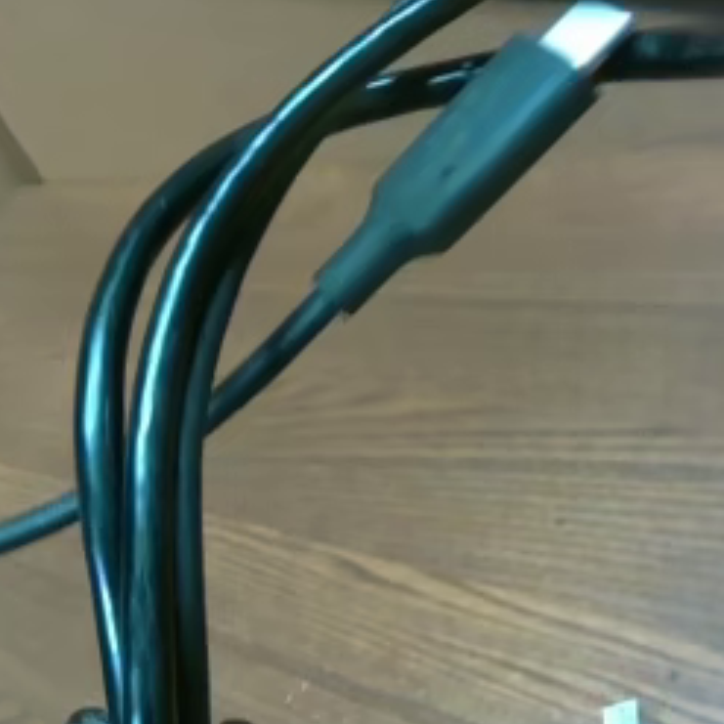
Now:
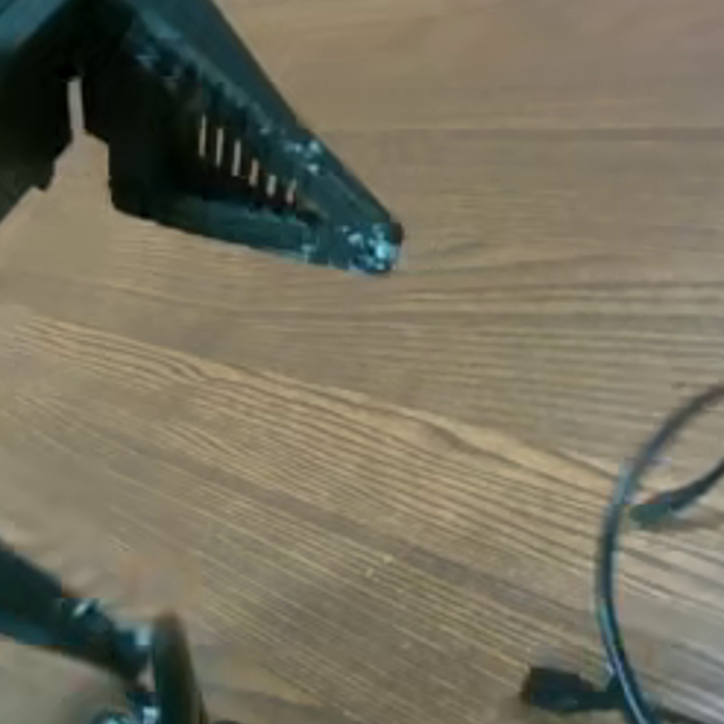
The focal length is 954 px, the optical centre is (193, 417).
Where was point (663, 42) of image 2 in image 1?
[532, 227]
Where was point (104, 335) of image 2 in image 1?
[27, 475]
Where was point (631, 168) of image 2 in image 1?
[511, 333]
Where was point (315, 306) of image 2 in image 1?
[232, 449]
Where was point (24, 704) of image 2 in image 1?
out of view
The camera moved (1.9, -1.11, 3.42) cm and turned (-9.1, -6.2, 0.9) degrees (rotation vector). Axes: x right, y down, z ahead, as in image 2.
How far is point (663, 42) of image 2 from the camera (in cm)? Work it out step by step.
Same point in image 1: (532, 227)
Lens distortion: small
With the camera's turn undone = (532, 227) rotated by (9.1, 6.2, -0.9) degrees = (669, 43)
Parallax in x = 669 − 663 = 6 px, too small to triangulate
Estimated depth ≈ 57.7 cm
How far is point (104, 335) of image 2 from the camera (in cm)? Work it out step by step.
Same point in image 1: (27, 475)
Lens distortion: small
With the camera's turn undone = (27, 475) rotated by (9.1, 6.2, -0.9) degrees = (131, 325)
Parallax in x = 131 − 104 = 27 px
Pixels from centre = 131 − 193 = -62 px
Depth = (focal length × move right − pixels from centre × move ahead) ÷ parallax = (954 × 1.9 − (-62) × 3.42) ÷ 27 = (1812.6 − (-212.04)) ÷ 27 = 2024.64 ÷ 27 = 75.0 cm
